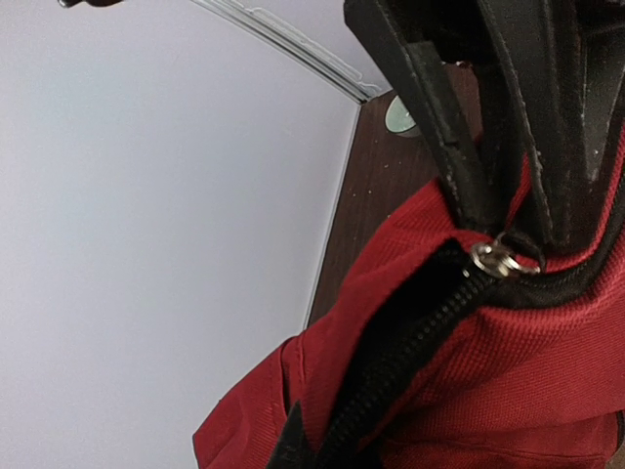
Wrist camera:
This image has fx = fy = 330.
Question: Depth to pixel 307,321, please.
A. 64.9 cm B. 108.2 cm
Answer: A

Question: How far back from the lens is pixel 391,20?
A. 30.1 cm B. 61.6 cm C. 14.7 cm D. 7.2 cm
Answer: D

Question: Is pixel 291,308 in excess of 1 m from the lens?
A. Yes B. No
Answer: B

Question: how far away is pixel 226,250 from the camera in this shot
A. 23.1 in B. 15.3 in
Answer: A

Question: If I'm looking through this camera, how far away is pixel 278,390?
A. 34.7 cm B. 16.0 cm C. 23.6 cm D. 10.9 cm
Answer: D

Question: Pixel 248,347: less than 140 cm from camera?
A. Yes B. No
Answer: A

